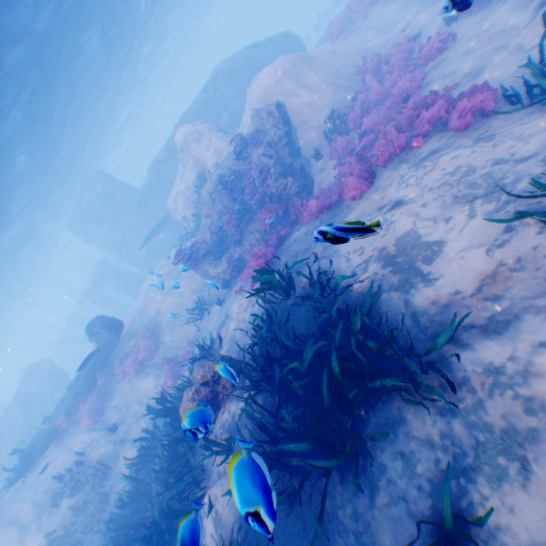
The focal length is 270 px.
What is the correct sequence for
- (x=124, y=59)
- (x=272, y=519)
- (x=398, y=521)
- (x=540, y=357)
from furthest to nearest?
1. (x=124, y=59)
2. (x=398, y=521)
3. (x=540, y=357)
4. (x=272, y=519)

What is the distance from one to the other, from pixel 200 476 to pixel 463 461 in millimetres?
6069

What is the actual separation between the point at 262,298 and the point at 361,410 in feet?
11.4

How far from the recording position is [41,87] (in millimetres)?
15352

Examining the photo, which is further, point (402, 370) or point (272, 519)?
point (402, 370)

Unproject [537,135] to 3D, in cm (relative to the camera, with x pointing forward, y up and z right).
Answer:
(521, 263, 506)

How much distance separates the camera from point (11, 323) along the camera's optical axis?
4797cm

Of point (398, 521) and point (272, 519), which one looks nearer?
point (272, 519)

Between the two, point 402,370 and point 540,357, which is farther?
point 402,370

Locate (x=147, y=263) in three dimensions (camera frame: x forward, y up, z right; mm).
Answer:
(30375, 1092, -14001)

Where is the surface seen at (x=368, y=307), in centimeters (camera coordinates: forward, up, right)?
(505, -64, 178)

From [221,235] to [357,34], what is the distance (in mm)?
13881

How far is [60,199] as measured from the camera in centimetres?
3100

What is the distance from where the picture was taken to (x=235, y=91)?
880 inches

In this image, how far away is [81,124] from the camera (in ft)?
77.7

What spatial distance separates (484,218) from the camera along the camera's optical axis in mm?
4562

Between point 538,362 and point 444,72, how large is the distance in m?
9.84

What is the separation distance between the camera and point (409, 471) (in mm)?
3889

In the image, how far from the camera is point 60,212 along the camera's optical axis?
1344 inches

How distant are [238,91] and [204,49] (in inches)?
2111

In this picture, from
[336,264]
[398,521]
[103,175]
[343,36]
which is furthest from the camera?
[103,175]

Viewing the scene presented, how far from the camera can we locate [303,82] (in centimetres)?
1313

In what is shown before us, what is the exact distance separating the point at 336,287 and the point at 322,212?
3.65 metres
